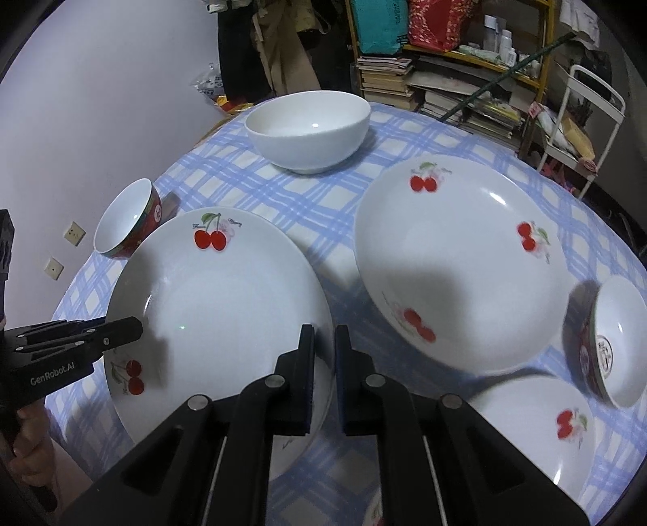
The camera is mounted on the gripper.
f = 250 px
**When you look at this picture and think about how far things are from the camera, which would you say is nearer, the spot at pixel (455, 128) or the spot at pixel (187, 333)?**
The spot at pixel (187, 333)

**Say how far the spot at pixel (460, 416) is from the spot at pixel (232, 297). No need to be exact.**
15 cm

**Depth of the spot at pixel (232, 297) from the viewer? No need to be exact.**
17 cm

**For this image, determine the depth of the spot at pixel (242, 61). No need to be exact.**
67 cm

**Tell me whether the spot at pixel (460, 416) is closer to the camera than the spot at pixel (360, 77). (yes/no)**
Yes

